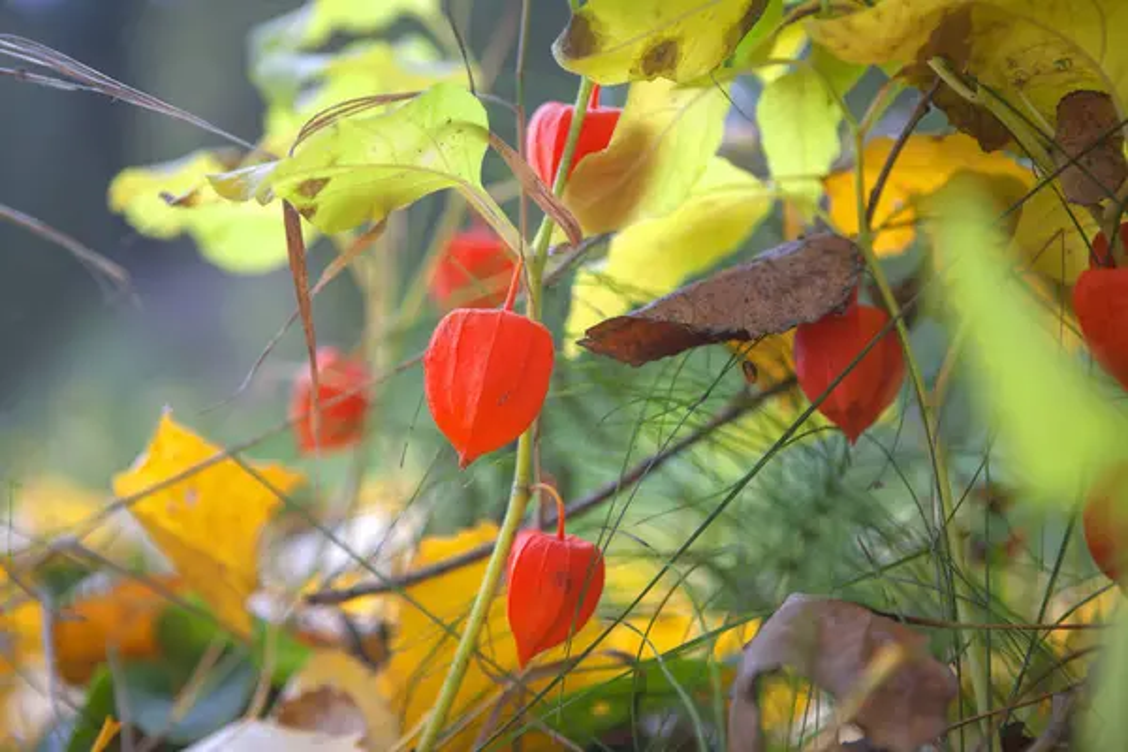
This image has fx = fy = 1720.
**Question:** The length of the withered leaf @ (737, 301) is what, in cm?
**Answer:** 9.1 centimetres.

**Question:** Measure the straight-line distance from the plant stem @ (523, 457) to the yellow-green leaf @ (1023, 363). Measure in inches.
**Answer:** 9.5 inches.

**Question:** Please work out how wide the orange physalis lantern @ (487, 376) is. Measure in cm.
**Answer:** 3.8 centimetres.

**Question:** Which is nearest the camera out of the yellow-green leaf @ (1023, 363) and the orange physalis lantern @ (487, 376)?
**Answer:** The yellow-green leaf.

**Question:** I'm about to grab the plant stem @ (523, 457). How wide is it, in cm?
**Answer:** 0.4 centimetres.

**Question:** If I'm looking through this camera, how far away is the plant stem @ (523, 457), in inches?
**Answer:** 21.9 inches.

